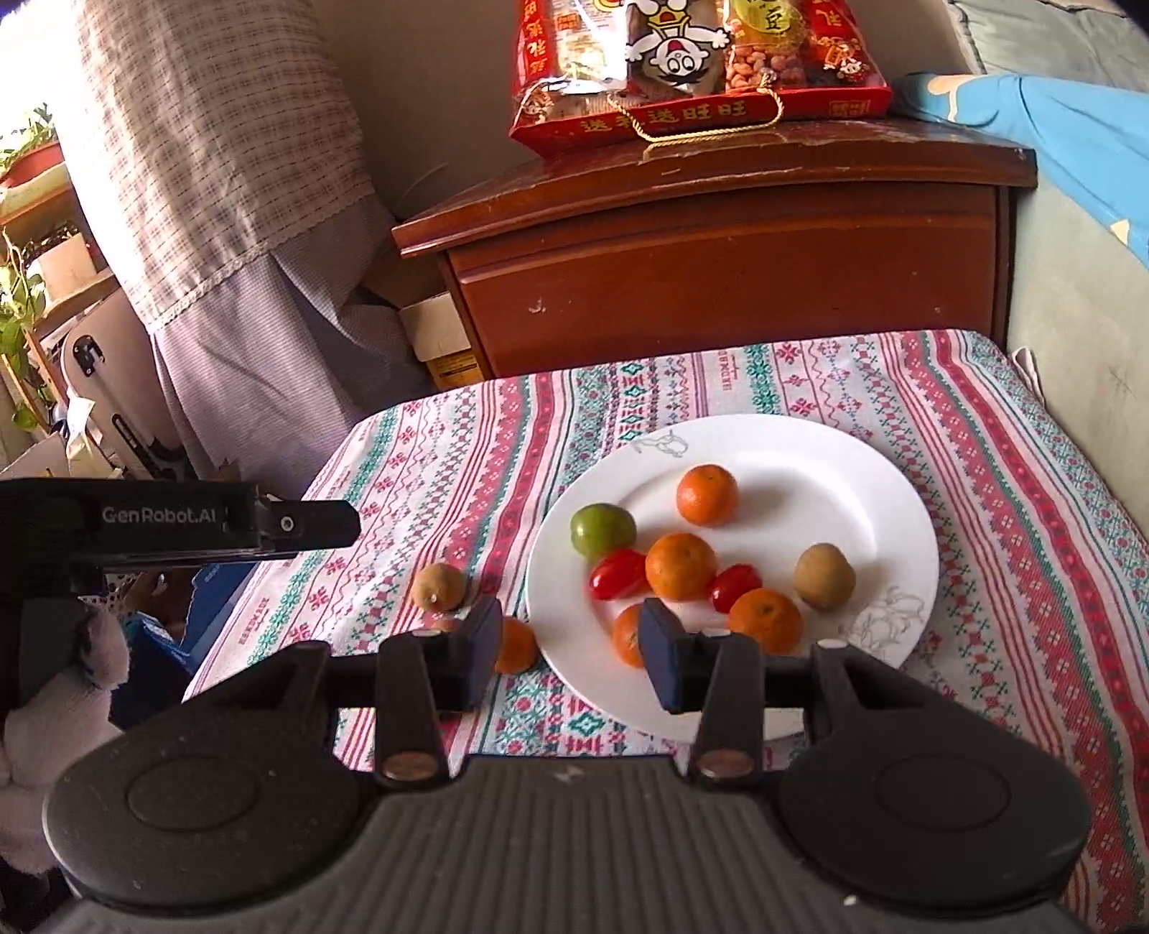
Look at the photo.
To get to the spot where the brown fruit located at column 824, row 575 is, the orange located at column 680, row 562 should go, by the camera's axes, 2.3 inches right, 0.1 inches down and 1.1 inches back.
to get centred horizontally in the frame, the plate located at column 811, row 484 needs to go left.
